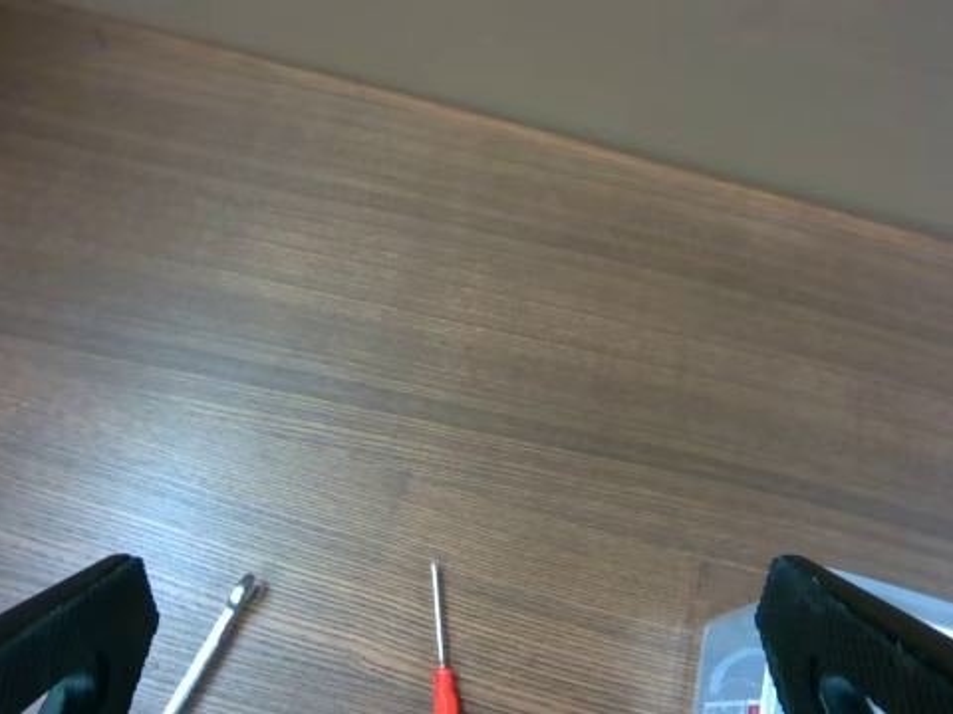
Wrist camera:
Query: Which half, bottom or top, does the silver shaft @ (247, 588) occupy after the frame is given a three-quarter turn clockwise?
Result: Bottom
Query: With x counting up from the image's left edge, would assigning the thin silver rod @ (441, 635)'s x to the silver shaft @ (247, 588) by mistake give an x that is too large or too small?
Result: Too large
